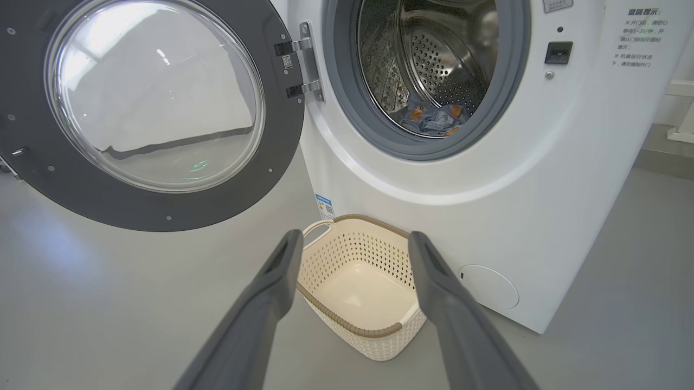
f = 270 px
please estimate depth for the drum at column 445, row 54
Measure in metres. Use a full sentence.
In this image, the depth of the drum at column 445, row 54 is roughly 0.619 metres.
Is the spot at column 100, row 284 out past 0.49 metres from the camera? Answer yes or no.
yes
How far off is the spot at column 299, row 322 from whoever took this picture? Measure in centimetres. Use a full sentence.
The spot at column 299, row 322 lies at roughly 54.0 centimetres from the camera.
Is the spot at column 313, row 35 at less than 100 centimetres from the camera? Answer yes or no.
yes
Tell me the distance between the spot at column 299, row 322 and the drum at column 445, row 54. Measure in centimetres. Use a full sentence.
As the crow flies, the spot at column 299, row 322 to the drum at column 445, row 54 is 67.7 centimetres.
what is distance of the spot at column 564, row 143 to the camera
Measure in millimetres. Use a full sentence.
The distance between the lens and the spot at column 564, row 143 is 278 millimetres.
